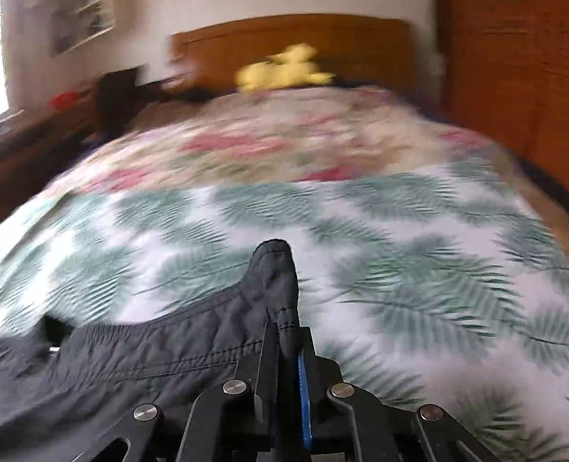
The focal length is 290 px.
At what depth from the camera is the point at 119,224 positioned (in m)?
0.44

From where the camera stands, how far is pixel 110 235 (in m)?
0.41

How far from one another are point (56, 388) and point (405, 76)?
72.58 inches

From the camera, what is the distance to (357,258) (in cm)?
31.6

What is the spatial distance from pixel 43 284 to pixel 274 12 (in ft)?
5.82

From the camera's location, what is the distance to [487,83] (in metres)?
0.76

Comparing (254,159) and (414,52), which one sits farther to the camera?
(414,52)

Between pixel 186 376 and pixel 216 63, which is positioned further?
pixel 216 63

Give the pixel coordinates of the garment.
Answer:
[275, 269]

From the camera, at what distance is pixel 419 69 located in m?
1.41

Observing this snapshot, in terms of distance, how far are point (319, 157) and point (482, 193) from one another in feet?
1.16

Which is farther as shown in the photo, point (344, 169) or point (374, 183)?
point (344, 169)

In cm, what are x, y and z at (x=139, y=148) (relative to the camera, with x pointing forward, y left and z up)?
(89.3, 50.4, 29.9)

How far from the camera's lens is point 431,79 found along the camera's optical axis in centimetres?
142.6

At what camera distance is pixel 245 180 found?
1.777ft

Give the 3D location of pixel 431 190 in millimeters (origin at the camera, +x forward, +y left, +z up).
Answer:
(400, -225, 65)

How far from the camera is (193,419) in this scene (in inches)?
2.36

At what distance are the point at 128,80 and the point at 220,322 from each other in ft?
4.88
